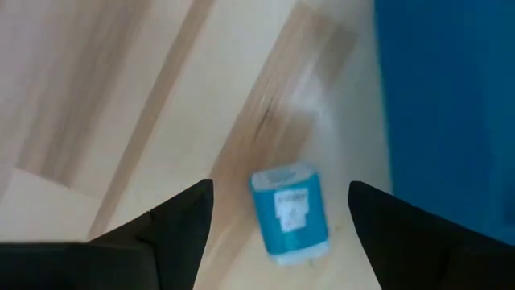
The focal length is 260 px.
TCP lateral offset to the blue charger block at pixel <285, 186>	right 0.2 centimetres
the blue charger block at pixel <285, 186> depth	11.7 centimetres
